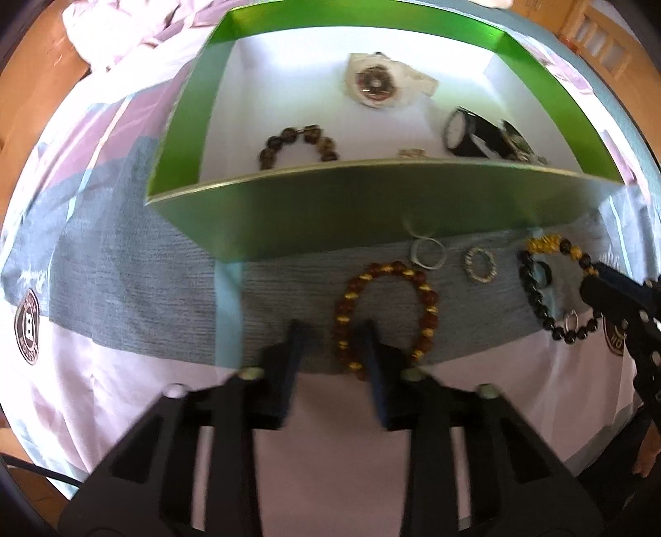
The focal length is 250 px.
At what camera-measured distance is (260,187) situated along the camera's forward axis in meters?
0.068

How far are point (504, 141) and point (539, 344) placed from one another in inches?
5.52

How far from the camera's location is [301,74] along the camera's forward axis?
0.582 feet

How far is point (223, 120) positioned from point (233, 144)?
0.019 metres

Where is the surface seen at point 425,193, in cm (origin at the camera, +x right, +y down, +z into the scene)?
(3.4, -2.5, 8.5)

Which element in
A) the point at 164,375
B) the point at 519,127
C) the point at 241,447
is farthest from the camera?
the point at 519,127

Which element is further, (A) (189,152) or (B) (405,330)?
(B) (405,330)

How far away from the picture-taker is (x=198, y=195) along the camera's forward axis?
6.6 centimetres

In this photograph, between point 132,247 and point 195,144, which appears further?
point 132,247

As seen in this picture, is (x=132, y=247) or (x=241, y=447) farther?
(x=132, y=247)

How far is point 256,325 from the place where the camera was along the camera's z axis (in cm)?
12.3

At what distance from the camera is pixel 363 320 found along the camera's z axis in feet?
0.408

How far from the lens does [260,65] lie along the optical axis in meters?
0.180

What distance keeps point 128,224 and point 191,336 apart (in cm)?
8.8

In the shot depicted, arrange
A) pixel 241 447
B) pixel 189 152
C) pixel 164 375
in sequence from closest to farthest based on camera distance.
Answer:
pixel 241 447
pixel 189 152
pixel 164 375

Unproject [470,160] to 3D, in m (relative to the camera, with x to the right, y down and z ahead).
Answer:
(0.045, -0.032, 0.067)

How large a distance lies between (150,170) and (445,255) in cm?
20.8

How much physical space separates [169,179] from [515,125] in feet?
0.913

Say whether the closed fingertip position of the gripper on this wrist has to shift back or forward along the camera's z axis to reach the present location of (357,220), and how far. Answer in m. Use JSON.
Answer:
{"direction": "back", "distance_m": 0.029}

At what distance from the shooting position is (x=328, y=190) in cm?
7.6

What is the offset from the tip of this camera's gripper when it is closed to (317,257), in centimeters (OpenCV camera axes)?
(-0.6, -3.8, 0.2)

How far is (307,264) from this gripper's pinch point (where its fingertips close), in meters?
0.036

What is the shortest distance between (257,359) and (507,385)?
5.77 inches

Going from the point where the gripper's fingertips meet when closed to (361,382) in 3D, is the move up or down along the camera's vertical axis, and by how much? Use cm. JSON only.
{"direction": "down", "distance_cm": 2.5}

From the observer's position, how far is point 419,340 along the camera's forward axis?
0.121 metres

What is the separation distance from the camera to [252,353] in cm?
11.9

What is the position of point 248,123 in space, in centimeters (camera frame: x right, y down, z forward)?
(-6.0, -10.2, 15.9)
